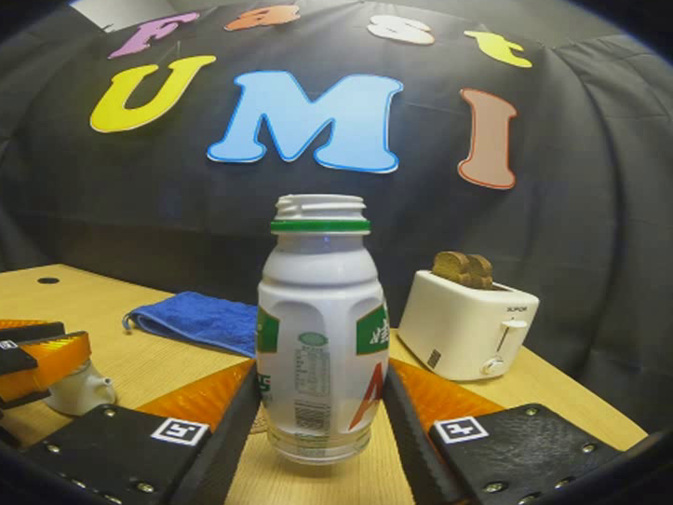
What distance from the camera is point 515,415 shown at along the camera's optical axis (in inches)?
2.91

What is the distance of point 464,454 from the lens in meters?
0.059

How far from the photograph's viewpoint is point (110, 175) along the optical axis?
58.1 cm

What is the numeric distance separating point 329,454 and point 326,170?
544mm

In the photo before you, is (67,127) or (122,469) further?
(67,127)

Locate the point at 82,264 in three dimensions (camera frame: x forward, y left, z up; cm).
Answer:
(60.2, 66.5, -1.8)

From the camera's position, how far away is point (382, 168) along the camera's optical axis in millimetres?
571

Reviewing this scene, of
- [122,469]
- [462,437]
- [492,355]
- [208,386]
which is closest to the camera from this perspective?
[122,469]

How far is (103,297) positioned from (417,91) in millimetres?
806

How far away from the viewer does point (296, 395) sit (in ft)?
0.361

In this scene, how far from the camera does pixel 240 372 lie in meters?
0.125

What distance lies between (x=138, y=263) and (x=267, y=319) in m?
0.661

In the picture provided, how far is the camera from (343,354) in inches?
4.22

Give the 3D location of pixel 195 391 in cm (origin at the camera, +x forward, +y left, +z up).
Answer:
(9.9, 5.4, -6.2)

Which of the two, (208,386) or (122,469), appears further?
(208,386)

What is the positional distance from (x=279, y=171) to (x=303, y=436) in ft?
1.794

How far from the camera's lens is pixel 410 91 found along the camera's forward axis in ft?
1.828

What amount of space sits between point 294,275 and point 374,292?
1.25 inches

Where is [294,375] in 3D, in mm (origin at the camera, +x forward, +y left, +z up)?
(109, 15, -54)

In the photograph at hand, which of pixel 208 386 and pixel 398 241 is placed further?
pixel 398 241

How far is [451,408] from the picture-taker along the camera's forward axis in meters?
0.092

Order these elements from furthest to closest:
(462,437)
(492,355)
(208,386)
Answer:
(492,355), (208,386), (462,437)

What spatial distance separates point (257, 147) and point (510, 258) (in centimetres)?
59.3
